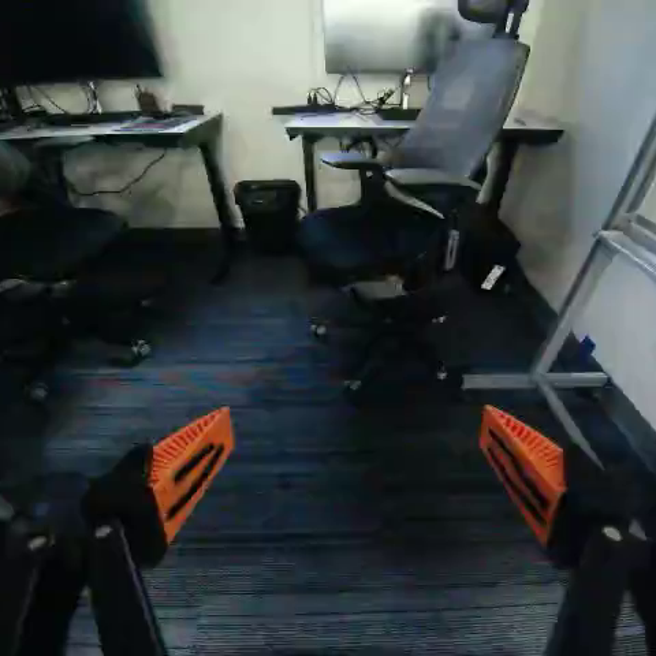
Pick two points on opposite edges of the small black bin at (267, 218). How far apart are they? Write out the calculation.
Real size ≈ 42.7 cm
Endpoints: (267, 181), (267, 253)
Apparent size = 253 − 181 = 72 px
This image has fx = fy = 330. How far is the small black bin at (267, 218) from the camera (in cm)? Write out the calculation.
Depth = focal length × real size ÷ apparent size = 330 × 42.7 ÷ 72 = 195.7 cm
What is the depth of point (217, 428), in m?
0.161
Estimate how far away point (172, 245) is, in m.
2.192
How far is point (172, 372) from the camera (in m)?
1.335
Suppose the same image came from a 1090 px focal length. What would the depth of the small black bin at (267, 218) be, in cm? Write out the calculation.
Depth = focal length × real size ÷ apparent size = 1090 × 42.7 ÷ 72 = 646.4 cm
